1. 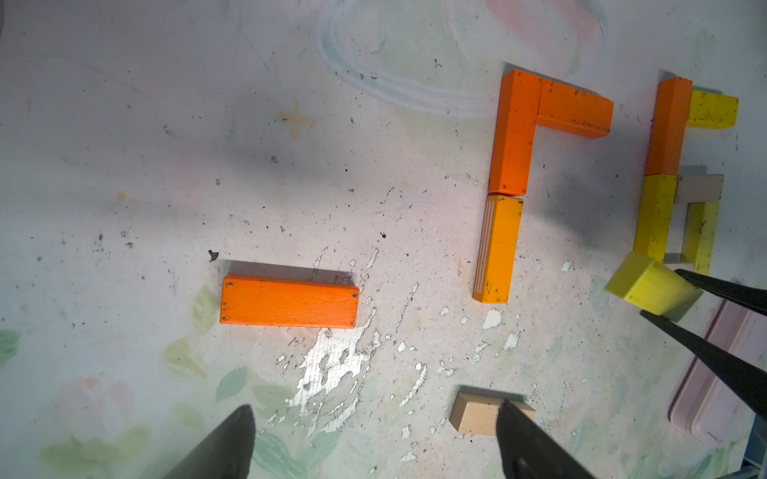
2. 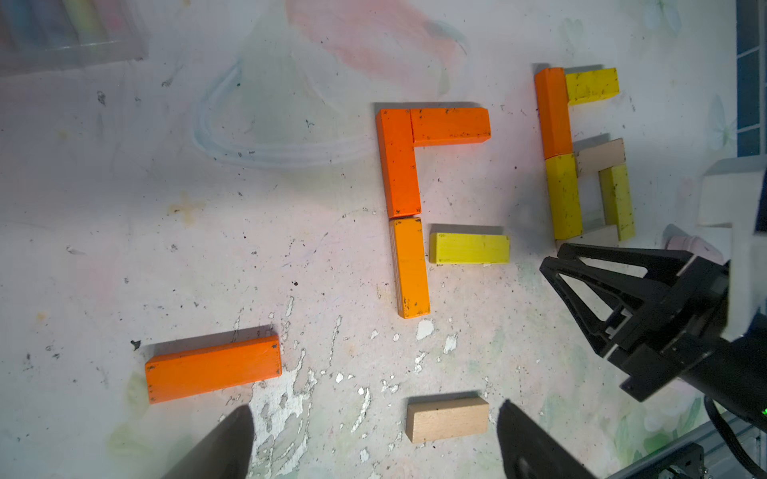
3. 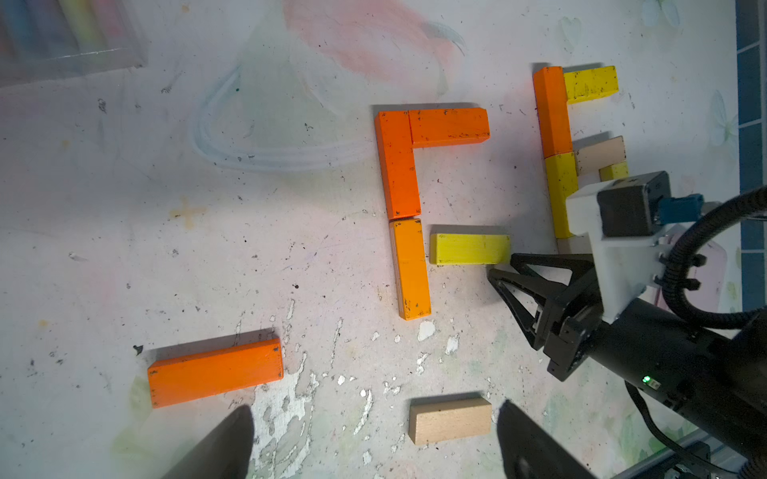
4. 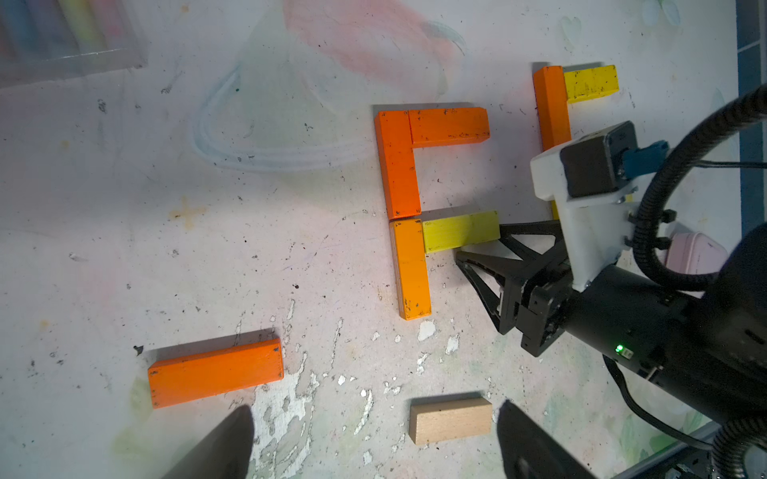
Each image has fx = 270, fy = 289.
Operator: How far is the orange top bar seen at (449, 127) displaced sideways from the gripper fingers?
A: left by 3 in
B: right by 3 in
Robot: B
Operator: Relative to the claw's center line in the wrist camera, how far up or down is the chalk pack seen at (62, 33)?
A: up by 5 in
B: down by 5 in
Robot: A
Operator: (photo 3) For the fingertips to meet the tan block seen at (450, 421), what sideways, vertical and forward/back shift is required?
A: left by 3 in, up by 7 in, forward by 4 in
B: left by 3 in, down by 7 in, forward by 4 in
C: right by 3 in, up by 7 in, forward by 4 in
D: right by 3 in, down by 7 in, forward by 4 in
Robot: D
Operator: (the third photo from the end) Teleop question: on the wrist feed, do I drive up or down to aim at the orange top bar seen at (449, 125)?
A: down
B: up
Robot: B
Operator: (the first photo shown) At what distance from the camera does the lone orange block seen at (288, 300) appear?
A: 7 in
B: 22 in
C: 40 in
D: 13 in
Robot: A
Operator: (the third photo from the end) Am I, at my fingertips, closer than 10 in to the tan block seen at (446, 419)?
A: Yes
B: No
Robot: A
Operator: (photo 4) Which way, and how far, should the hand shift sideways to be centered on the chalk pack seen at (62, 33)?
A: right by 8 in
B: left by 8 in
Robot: B
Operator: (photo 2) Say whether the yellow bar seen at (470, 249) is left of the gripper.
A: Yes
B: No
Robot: B
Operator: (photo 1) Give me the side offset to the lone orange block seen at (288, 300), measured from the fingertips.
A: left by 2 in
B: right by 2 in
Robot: A
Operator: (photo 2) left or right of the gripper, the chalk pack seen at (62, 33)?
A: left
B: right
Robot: A
